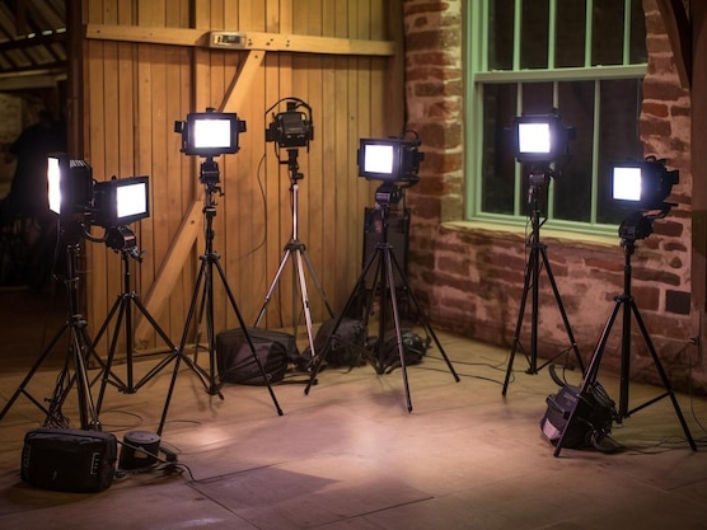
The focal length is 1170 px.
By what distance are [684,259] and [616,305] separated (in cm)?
112

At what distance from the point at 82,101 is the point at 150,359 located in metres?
1.63

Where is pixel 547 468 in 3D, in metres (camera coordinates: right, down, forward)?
(0.84, 0.88, 5.07)

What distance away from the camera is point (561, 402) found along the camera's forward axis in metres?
5.42

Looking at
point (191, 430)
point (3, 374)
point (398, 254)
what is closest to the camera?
point (191, 430)

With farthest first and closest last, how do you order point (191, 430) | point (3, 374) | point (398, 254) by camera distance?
point (398, 254) > point (3, 374) > point (191, 430)

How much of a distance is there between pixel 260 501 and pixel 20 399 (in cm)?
212

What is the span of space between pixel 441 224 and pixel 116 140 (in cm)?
229

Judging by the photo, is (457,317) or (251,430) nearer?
(251,430)

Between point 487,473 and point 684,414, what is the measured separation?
148 cm

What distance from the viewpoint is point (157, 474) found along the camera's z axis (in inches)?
194

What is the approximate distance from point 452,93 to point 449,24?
456 mm

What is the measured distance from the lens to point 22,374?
6722mm

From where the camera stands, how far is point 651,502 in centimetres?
464

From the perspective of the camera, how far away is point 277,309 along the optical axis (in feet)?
25.9

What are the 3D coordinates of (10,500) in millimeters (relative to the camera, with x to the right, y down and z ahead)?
(-1364, 936, 4634)

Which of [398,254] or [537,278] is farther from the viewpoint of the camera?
[398,254]

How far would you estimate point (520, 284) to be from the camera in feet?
24.1

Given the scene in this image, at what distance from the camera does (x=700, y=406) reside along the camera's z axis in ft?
20.0

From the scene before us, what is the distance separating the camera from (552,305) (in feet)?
23.3

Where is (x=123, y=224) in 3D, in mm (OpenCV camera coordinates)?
(-1051, -186, 5334)

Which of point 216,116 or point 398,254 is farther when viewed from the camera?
point 398,254

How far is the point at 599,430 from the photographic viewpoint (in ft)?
17.4
